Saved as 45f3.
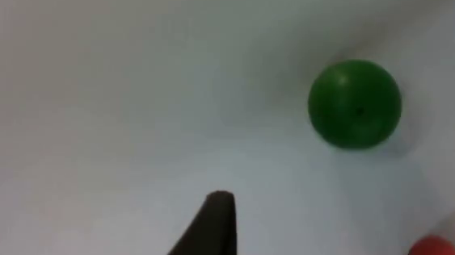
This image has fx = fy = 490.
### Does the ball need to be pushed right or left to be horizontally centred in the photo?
left

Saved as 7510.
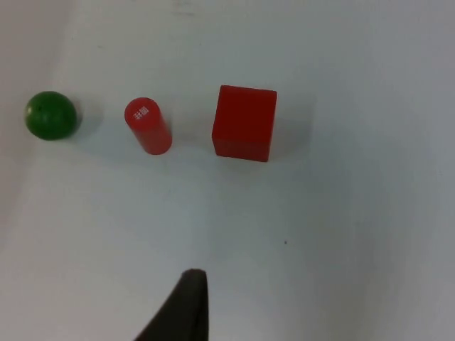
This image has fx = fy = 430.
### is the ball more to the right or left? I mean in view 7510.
left

